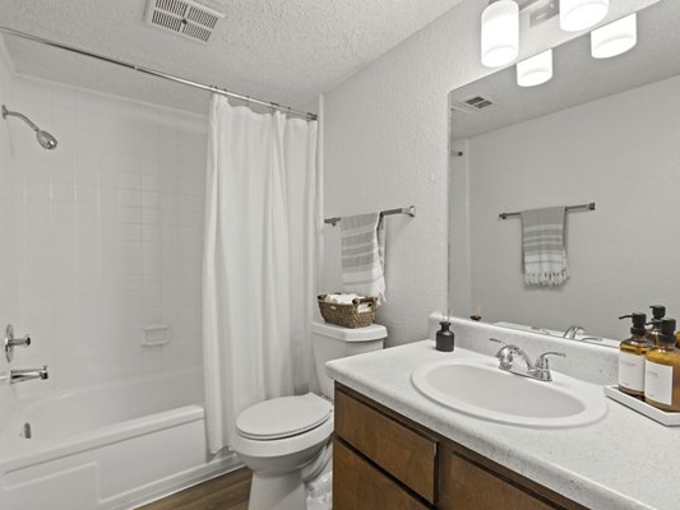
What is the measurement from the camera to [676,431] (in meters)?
0.69

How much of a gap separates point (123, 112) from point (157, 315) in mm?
1392

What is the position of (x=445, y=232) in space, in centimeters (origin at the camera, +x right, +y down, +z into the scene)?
(46, -10, 148)

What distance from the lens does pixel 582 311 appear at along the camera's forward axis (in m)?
1.06

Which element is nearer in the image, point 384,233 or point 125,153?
point 384,233

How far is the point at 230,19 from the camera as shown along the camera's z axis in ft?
5.02

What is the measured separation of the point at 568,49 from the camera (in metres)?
1.11

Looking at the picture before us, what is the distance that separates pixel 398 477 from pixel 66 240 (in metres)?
2.34

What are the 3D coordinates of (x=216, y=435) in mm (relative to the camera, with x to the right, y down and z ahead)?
(-646, 947, 1815)

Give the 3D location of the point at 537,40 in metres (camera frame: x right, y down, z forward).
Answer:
(0.69, -0.75, 1.18)

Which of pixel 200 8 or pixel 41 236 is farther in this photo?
pixel 41 236

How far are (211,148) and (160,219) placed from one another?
933mm

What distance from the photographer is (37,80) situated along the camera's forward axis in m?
2.05

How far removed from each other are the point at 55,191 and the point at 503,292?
2.56m

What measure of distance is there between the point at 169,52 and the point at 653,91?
6.66 feet

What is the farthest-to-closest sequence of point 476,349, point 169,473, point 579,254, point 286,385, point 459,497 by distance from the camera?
point 286,385 > point 169,473 > point 476,349 > point 579,254 > point 459,497

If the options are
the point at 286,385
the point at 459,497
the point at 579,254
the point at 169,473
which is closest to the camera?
the point at 459,497

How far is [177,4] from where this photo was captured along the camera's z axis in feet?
4.69

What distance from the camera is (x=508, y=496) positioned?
0.65 m

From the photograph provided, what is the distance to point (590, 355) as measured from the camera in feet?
3.22

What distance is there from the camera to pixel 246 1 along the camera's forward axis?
1427mm

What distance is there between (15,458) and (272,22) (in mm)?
2101

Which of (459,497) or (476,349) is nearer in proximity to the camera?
(459,497)
